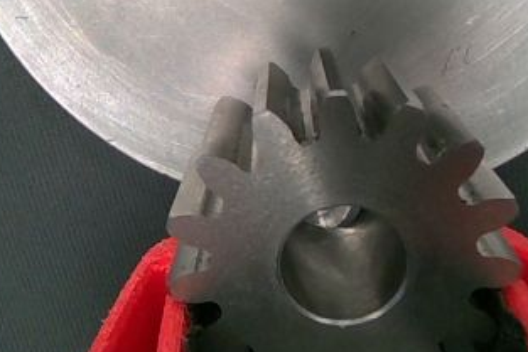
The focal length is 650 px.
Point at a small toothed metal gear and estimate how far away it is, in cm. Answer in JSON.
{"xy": [351, 234], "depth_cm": 8.7}
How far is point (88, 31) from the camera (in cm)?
12.5
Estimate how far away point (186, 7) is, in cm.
12.3
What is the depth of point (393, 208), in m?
0.074
